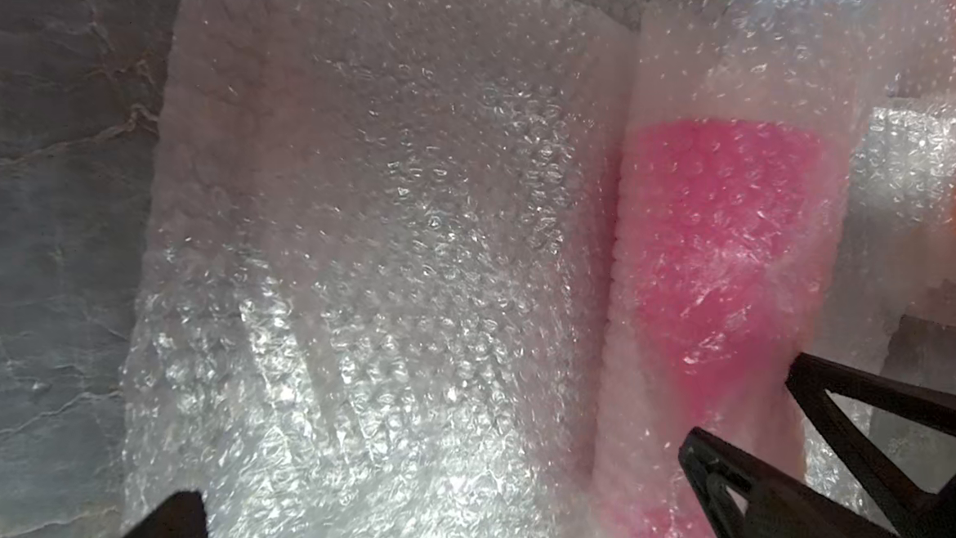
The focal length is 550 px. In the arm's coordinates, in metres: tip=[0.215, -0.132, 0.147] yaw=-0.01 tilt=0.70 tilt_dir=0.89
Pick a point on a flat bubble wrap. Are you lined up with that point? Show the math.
Flat bubble wrap: pixel (377, 226)
Spot straight below the gripper: (315, 361)
Offset right in the image ~ 0.025 m
Offset up in the image ~ 0.049 m
Image right, in the arm's axes = (cos(yaw), sin(yaw)) = (cos(-0.01), sin(-0.01)) = (1.000, -0.010)
Image up, in the arm's axes = (-sin(yaw), cos(yaw)) = (0.010, 1.000)
Move = offset right * image right + offset up * image up = 0.025 * (1.000, -0.010) + 0.049 * (0.010, 1.000) = (0.025, 0.049) m
New position = tip + move = (0.215, -0.132) + (0.025, 0.049) = (0.240, -0.083) m
Length of the move = sqrt(0.025**2 + 0.049**2) = 0.055 m
Lined up (within 0.02 m)? 0.055 >= 0.02, so no
